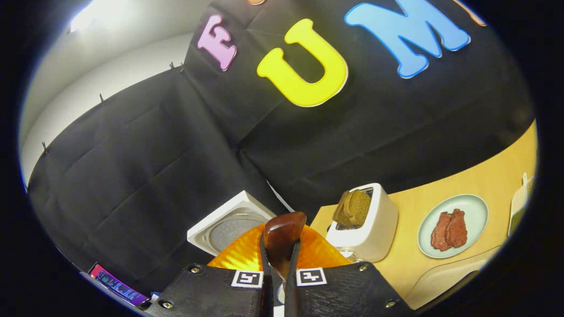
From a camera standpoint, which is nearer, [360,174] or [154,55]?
[360,174]

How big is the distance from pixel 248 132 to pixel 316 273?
807mm

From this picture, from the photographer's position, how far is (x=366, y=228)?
0.33m

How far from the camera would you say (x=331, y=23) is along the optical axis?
363 mm

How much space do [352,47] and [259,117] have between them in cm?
50.5

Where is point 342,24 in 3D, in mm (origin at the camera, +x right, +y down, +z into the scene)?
(190, -454, 350)

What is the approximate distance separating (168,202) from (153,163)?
0.28 metres

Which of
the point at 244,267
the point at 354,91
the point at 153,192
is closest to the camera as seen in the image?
the point at 244,267

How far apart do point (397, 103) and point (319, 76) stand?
0.880ft

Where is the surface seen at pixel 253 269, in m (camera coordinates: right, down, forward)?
(-0.014, 0.067, 0.074)

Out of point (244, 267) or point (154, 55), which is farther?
point (154, 55)

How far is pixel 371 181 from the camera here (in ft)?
2.04

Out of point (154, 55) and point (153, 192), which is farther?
point (154, 55)

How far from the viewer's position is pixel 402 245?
343 mm

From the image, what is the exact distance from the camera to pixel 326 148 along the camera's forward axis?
0.66m

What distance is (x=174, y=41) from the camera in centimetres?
144.0

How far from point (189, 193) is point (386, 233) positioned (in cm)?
92.5

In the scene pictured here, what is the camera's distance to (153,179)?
817mm

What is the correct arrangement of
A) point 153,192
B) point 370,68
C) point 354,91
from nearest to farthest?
point 370,68 < point 354,91 < point 153,192

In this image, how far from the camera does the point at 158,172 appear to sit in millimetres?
825

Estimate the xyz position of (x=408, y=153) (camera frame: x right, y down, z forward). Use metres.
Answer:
(0.427, -0.012, 0.475)

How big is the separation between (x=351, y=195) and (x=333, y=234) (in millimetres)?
127

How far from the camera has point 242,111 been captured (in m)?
0.78
